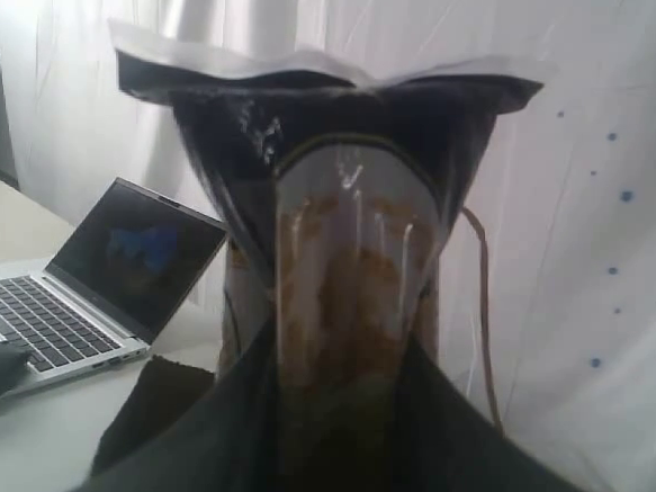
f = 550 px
What's the depth of the spot at pixel [541, 340] in this frame, in mm? Roughly is fine.
615 mm

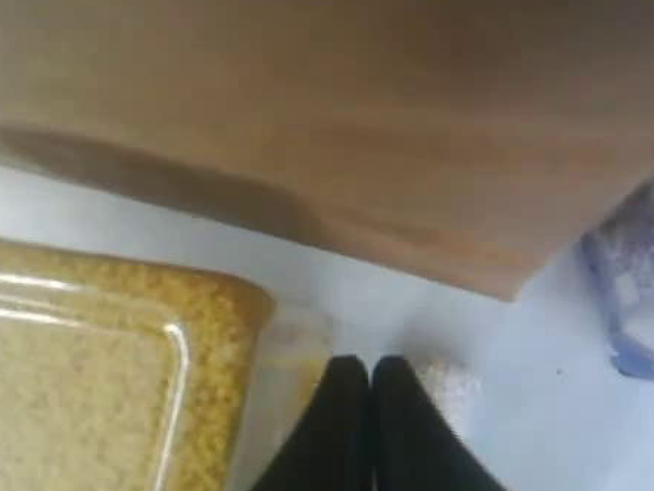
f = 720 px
What's the depth of the spot at pixel [439, 367] in this frame, in mm? Roughly is fine.
173 mm

